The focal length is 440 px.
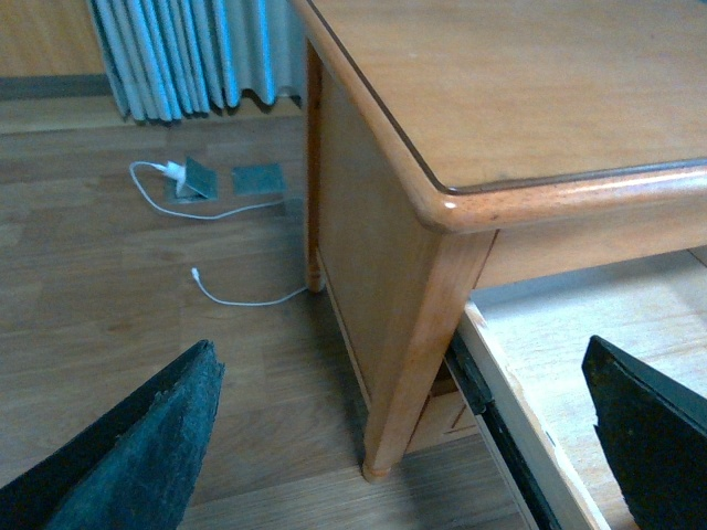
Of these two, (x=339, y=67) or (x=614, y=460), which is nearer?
(x=614, y=460)

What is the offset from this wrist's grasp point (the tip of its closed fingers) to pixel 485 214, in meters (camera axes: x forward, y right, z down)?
(0.124, 0.057, -0.047)

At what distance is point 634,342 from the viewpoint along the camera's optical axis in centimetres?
41.9

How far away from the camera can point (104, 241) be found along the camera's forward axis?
918 mm

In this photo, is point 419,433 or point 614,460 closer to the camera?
point 614,460

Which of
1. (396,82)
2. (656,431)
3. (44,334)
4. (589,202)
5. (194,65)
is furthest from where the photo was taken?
(194,65)

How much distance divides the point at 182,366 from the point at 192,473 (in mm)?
24

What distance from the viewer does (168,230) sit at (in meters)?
0.955

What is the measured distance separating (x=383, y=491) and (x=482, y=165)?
0.523 meters

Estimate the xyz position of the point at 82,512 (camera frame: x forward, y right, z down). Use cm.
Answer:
(6.3, -3.9, 3.5)

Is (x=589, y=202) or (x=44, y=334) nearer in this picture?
(x=589, y=202)

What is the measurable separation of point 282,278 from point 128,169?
1.759 feet

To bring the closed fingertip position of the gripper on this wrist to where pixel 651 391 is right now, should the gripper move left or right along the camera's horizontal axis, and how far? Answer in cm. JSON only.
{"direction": "right", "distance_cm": 4.4}

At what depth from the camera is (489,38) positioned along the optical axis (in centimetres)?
39.0

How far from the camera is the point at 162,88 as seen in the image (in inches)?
46.12

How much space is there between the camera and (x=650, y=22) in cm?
46.2

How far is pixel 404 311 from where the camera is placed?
0.324m

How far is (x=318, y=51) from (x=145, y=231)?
704 mm

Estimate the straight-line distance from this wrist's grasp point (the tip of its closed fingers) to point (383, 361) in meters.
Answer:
0.302

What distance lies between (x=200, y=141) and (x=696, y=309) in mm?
1149

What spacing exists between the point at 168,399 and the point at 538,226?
243 mm

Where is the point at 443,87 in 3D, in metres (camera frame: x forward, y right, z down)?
(0.307, 0.063, -0.129)

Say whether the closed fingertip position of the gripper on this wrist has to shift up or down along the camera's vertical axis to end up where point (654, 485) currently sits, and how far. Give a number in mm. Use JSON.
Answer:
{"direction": "down", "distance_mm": 20}

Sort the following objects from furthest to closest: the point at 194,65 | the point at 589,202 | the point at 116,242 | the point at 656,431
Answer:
the point at 194,65, the point at 116,242, the point at 589,202, the point at 656,431

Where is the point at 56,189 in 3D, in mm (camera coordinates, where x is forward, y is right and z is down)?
(1019, -691, -192)

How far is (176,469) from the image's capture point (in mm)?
83

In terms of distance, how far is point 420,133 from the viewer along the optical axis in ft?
0.848
